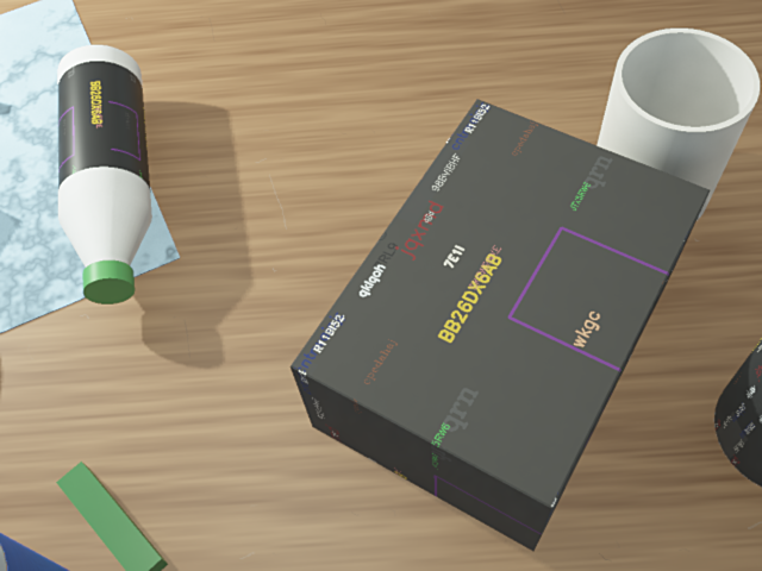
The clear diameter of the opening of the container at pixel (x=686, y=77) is 71 mm.
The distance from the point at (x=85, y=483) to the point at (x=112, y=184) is 179 mm.
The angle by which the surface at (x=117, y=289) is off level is 90 deg.
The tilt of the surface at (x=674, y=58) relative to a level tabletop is 90 deg.
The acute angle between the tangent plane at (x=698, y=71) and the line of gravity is 0 deg.
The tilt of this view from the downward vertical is 30 deg.
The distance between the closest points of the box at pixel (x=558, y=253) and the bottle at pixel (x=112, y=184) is 134 mm.
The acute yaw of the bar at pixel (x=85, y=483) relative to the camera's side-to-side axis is 46 deg.
